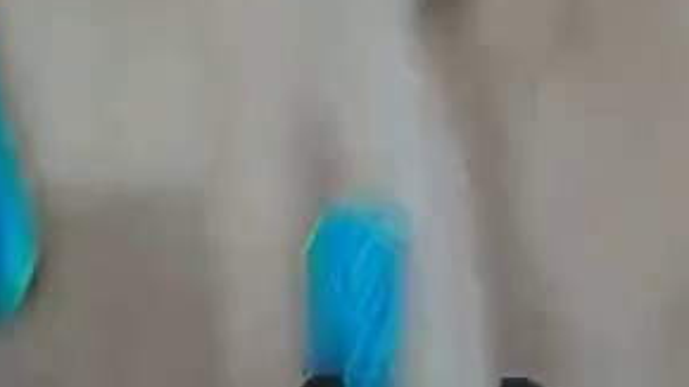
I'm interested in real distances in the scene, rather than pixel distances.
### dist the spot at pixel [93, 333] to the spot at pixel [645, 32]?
about 5.3 inches

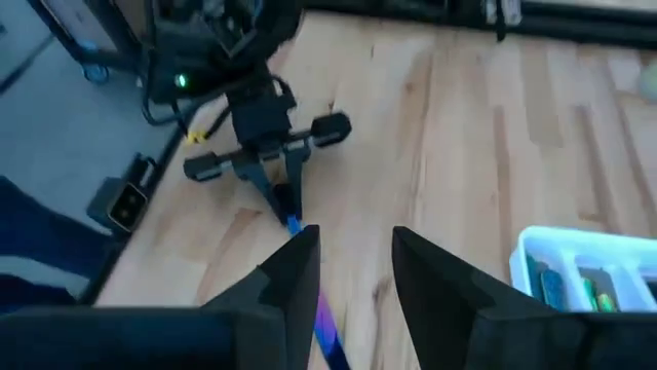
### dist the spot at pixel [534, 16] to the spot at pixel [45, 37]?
about 101.4 inches

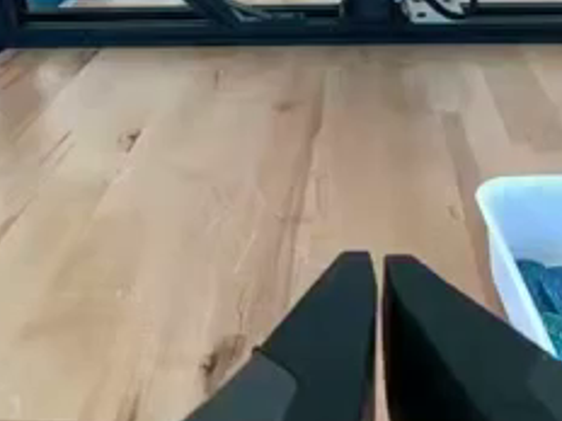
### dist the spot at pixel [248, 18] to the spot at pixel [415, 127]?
about 10.2 inches

